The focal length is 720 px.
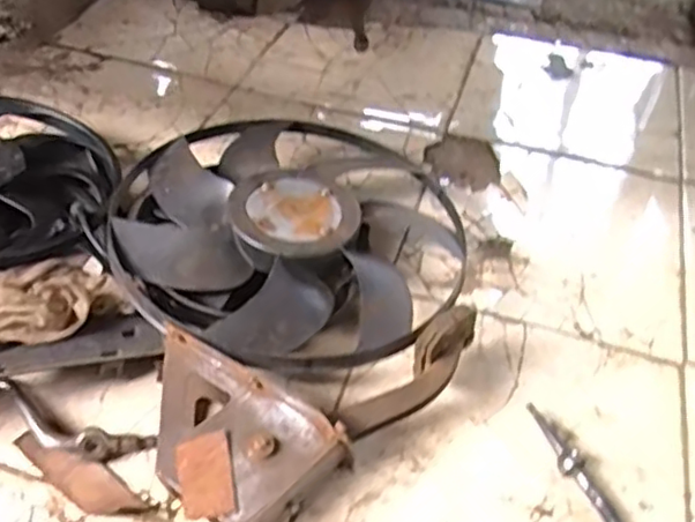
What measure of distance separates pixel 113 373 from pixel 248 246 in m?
0.216

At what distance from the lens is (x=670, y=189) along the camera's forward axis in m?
1.109

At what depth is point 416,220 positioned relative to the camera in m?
1.061

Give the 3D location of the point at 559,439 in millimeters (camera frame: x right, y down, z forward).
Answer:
(240, 202, 817)

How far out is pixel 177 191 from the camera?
961mm

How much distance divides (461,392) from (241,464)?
0.282m

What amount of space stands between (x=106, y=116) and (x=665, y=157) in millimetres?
922

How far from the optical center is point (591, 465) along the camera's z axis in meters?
0.796

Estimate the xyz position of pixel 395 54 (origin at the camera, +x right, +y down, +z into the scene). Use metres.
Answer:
(0.091, -0.391, 1.368)

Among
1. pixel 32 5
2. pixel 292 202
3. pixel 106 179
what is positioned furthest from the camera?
pixel 32 5

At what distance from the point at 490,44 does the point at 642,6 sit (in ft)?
1.204

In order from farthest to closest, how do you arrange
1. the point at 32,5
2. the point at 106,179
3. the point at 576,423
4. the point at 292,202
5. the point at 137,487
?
the point at 32,5, the point at 106,179, the point at 292,202, the point at 576,423, the point at 137,487

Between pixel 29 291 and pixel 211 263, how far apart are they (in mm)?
209

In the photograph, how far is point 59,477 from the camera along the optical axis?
0.757m

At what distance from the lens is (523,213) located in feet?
3.570

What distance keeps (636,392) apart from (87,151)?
2.651 ft

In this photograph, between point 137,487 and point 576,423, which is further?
point 576,423

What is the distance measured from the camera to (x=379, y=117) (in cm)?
124.6

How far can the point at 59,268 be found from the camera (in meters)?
0.862

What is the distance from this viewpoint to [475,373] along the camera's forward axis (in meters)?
0.874

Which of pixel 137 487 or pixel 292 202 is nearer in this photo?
pixel 137 487

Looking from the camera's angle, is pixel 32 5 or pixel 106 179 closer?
pixel 106 179

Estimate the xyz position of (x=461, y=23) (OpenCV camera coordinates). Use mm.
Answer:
(228, -477, 1448)
